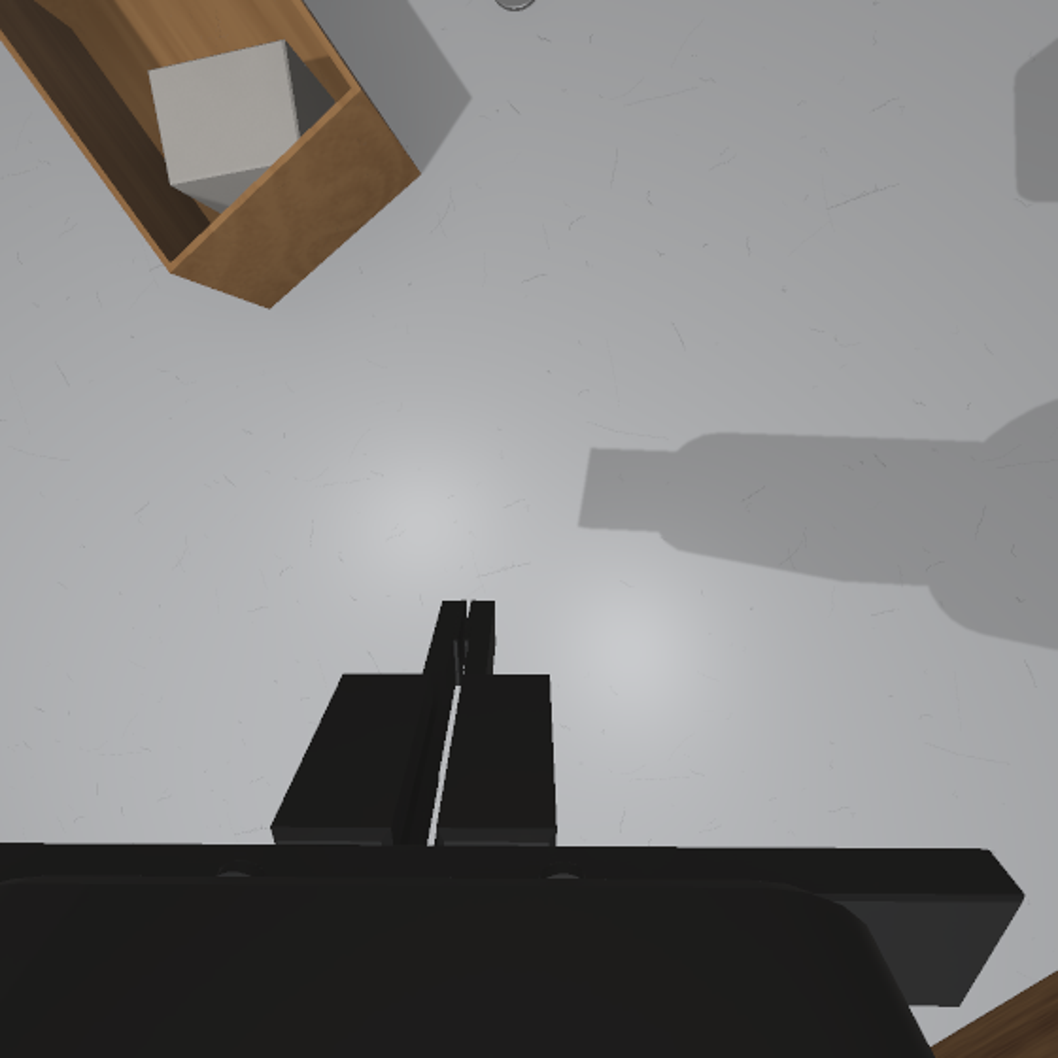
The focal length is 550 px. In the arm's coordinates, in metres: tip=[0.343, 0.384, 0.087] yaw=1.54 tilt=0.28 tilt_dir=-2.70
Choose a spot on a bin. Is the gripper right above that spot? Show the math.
Bin: at (123, 142)
Going straight down, the gripper lands at: (531, 533)
Gap right in the image ≈ -0.142 m
Gap up in the image ≈ 0.140 m
Image right, in the arm's axes = (cos(yaw), sin(yaw)) = (cos(1.54), sin(1.54)) = (0.031, 1.000)
Image up, in the arm's axes = (-sin(yaw), cos(yaw)) = (-1.000, 0.031)
Move = gap right · image right + gap up · image up = -0.142 · (0.031, 1.000) + 0.140 · (-1.000, 0.031) = (-0.144, -0.138) m
New position = tip + move = (0.343, 0.384) + (-0.144, -0.138) = (0.199, 0.246) m
Length of the move = √((-0.144)² + (-0.138)²) = 0.199 m
Lined up (within 0.02 m)? 0.199 ≥ 0.02, so no
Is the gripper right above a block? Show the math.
Block: at (233, 118)
Going straight down, the gripper lands at: (531, 533)
Gap right in the image ≈ -0.092 m
Gap up in the image ≈ 0.139 m
Image right, in the arm's axes = (cos(yaw), sin(yaw)) = (cos(1.54), sin(1.54)) = (0.031, 1.000)
Image up, in the arm's axes = (-sin(yaw), cos(yaw)) = (-1.000, 0.031)
Move = gap right · image right + gap up · image up = -0.092 · (0.031, 1.000) + 0.139 · (-1.000, 0.031) = (-0.142, -0.088) m
New position = tip + move = (0.343, 0.384) + (-0.142, -0.088) = (0.201, 0.296) m
Length of the move = √((-0.142)² + (-0.088)²) = 0.167 m
Lined up (within 0.02 m)? 0.167 ≥ 0.02, so no
